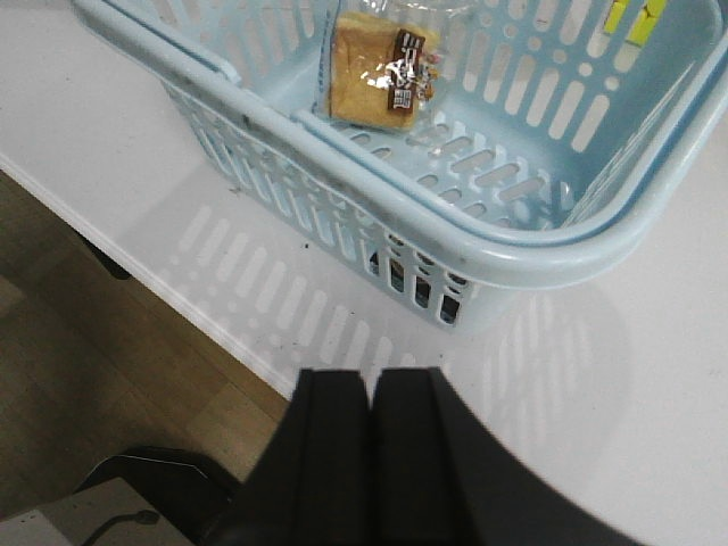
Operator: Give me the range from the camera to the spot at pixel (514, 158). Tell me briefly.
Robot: 43.7 centimeters, roughly.
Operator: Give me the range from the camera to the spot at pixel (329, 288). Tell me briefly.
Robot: 39.8 centimeters, roughly.
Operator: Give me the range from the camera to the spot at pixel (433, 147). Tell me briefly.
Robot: 44.4 centimeters, roughly.
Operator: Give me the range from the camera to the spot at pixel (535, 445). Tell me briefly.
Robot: 35.1 centimeters, roughly.
